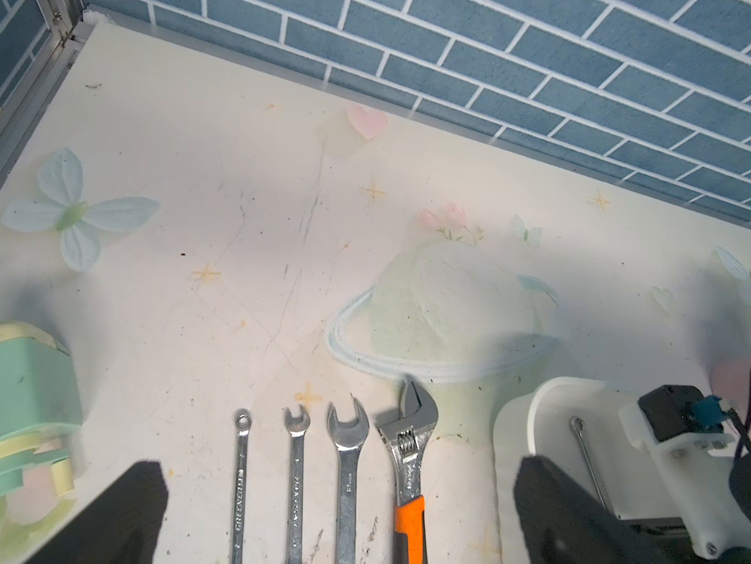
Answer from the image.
For the small wrench at (243,420), what's the left/right correction for the gripper (cm)?

left: 7.7

Question for the scene: gripper goes 27 cm ahead in its facing direction — is the small wrench at (243,420) still beyond it? (Y/N)

N.

